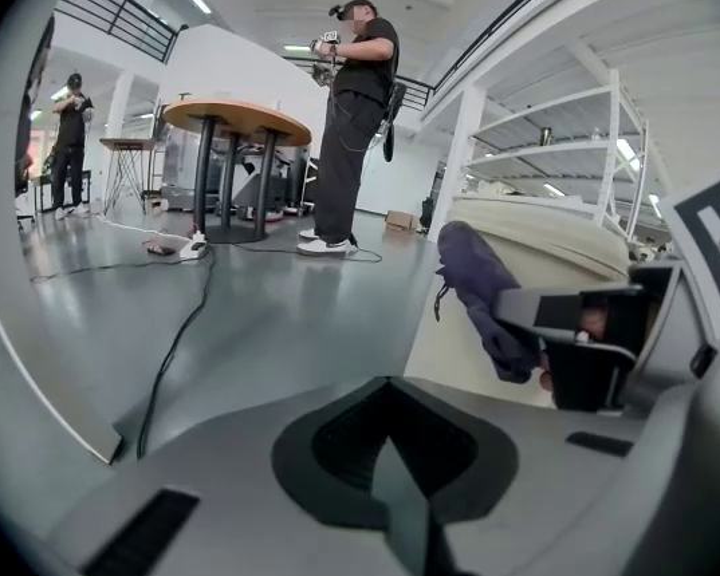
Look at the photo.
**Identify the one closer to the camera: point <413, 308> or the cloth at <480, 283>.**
The cloth at <480, 283>

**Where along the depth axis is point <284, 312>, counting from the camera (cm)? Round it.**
Approximately 62 cm

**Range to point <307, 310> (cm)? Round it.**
Approximately 66 cm

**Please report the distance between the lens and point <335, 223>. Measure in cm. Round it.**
Approximately 118 cm

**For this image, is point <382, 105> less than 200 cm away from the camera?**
Yep

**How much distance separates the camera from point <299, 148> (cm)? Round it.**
Approximately 225 cm

